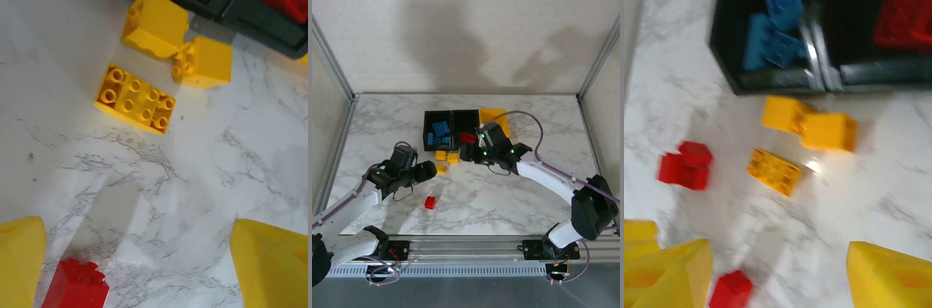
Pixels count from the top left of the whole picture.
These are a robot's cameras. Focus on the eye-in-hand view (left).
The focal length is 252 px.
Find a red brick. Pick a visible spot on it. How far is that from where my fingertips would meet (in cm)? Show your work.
Where the fingertips would meet: at (138, 231), depth ≈ 9.5 cm
Red brick: at (78, 285), depth ≈ 16.4 cm
Forward = object depth - fingertip depth = 16.4 - 9.5 = 6.9 cm
Right of the fingertips ≈ -3.9 cm
Down from the fingertips ≈ 5.8 cm
Straight-line distance = √(forward² + right² + down²) = √(6.9² + (-3.9)² + 5.8²) = 9.8 cm
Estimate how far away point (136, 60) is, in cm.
21.0
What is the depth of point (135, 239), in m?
0.219
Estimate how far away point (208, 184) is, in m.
0.254
